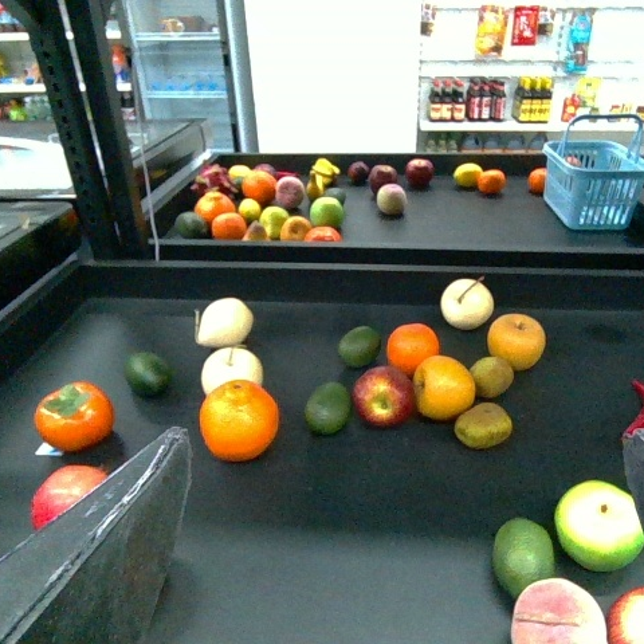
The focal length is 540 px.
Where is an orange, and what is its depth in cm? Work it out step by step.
Location: (239, 415)
Edge pixels: (239, 380), (239, 460)
Size in the image = 460 - 380 = 80 px
Actual size ≈ 9.6 cm
Depth = focal length × actual size / size in the image = 540 × 9.6 / 80 = 64.8 cm
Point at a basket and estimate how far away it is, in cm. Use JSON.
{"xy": [593, 195], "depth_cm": 131.4}
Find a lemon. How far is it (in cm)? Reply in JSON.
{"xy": [468, 173], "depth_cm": 166.0}
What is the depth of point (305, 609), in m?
0.50
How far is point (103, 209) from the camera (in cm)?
100.3
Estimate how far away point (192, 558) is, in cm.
54.6
